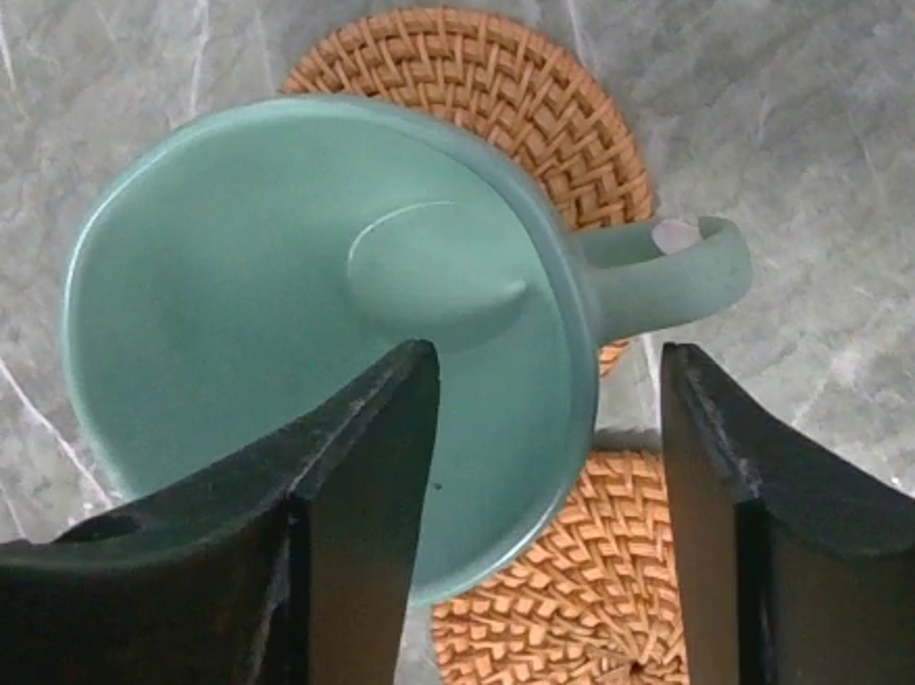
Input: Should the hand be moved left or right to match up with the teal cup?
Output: left
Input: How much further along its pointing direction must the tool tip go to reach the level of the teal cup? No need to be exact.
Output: ~4 cm
